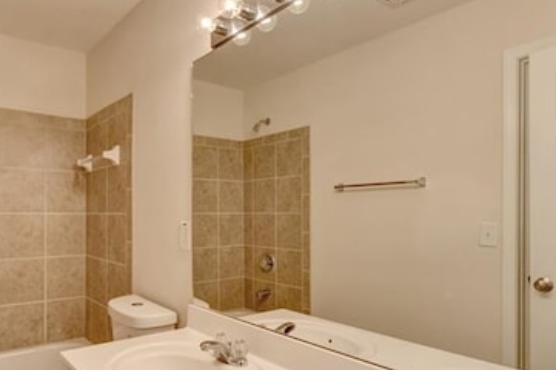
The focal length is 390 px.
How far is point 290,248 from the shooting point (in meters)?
1.33

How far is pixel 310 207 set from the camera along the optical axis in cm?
128

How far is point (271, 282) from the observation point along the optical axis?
1376 millimetres

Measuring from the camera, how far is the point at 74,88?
2.57 m

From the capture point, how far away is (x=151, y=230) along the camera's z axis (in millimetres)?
1860

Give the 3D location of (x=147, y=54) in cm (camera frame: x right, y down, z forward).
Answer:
(-69, -68, 198)

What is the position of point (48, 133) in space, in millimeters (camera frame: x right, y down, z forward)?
(-1560, -354, 2425)

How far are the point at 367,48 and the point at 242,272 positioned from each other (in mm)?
857

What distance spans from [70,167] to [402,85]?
7.40 feet

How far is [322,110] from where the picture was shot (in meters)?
1.24

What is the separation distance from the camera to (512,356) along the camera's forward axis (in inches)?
35.1

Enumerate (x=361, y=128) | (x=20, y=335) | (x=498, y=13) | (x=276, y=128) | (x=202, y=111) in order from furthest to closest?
(x=20, y=335) > (x=202, y=111) > (x=276, y=128) > (x=361, y=128) > (x=498, y=13)

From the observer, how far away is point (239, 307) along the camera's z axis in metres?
1.45

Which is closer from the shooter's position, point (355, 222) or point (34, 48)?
point (355, 222)

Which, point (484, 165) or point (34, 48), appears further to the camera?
point (34, 48)

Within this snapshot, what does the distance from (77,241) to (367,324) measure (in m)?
2.14

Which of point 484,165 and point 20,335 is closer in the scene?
point 484,165

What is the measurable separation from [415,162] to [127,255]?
5.22 ft

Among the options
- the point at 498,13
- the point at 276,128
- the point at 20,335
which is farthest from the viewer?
the point at 20,335

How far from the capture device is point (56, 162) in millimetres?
2446

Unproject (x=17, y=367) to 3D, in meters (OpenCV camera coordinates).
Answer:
(-1.60, 1.13, 2.11)

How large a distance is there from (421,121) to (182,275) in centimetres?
112

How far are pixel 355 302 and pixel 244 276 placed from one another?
469 millimetres
